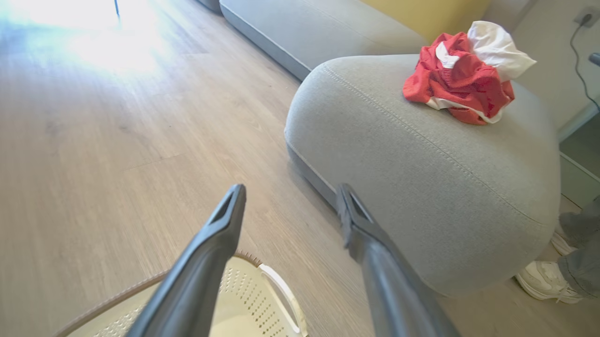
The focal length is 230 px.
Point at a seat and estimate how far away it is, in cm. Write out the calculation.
Pixel: (421, 164)
Edge pixels: (326, 62), (547, 244)
Apparent size = sqrt((547 - 326)**2 + (244 - 62)**2) = 286 px
Real size ~ 51.5 cm
Depth = focal length * real size / apparent size = 230 * 51.5 / 286 = 41.4 cm
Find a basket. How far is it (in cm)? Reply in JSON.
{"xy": [248, 299], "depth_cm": 40.8}
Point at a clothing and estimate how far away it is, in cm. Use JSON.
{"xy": [461, 79], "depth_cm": 38.6}
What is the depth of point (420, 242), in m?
0.429
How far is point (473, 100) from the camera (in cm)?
39.1
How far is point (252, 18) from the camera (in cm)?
117.7
